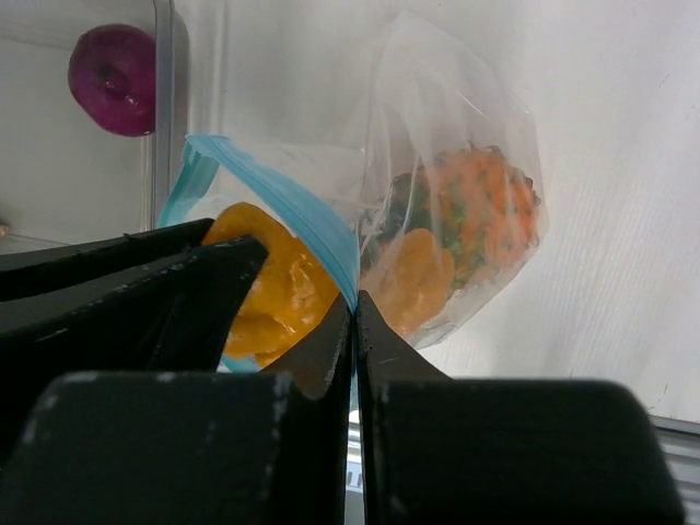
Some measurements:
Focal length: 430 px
Query: Tell me the distance between the camera and the purple onion at (113, 66). (Unit: cm)
Result: 31.5cm
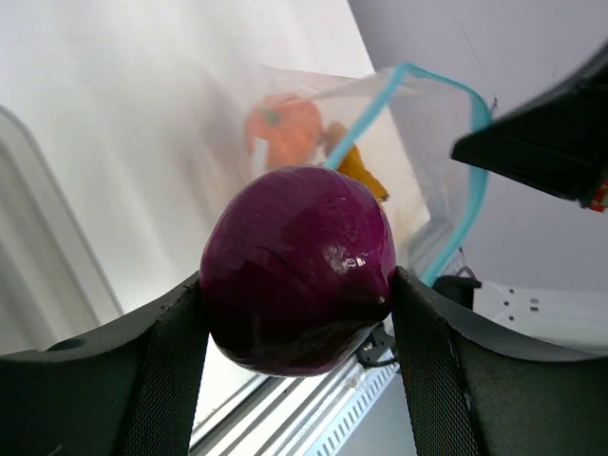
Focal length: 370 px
Query: Tell me the distance between the camera and point (504, 224). (Unit: cm)
Result: 72.8cm
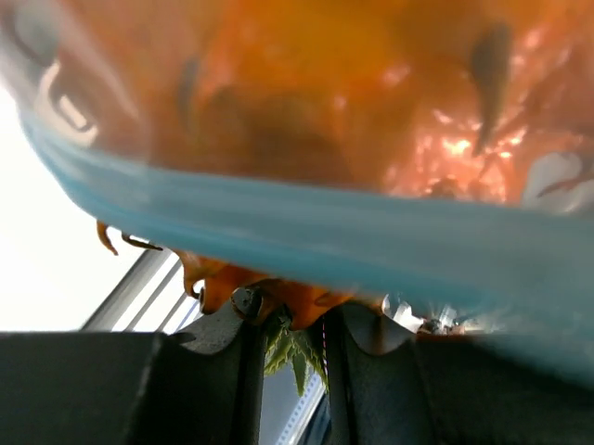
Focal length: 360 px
Query: Tell me the distance between the camera and point (66, 262). (Unit: cm)
Result: 21.8cm
